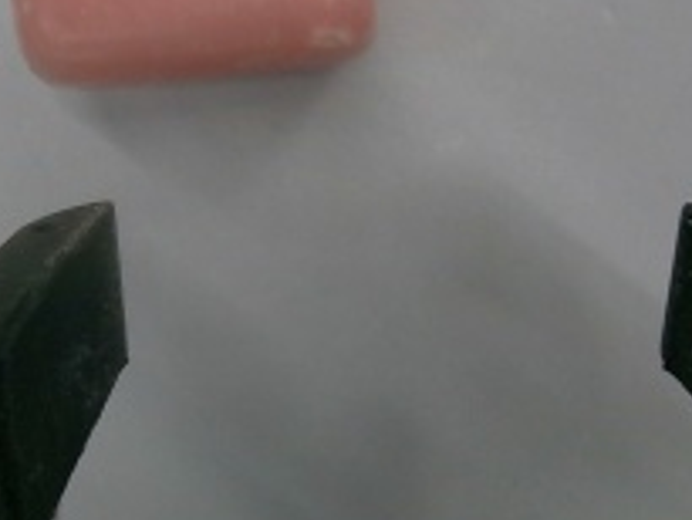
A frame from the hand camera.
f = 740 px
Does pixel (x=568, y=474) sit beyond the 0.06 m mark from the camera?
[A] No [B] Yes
[B] Yes
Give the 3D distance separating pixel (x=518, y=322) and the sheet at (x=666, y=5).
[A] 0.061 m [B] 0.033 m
[A] 0.061 m
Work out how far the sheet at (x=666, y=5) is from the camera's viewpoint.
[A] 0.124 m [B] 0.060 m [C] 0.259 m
[A] 0.124 m
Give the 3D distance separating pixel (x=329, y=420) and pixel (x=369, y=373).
0.012 m
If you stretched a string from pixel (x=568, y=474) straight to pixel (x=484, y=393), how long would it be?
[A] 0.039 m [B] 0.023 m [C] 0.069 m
[B] 0.023 m
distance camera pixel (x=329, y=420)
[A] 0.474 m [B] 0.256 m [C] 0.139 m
[C] 0.139 m
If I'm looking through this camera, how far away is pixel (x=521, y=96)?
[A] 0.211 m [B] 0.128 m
[B] 0.128 m
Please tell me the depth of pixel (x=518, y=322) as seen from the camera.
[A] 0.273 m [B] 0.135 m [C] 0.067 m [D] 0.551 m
[B] 0.135 m
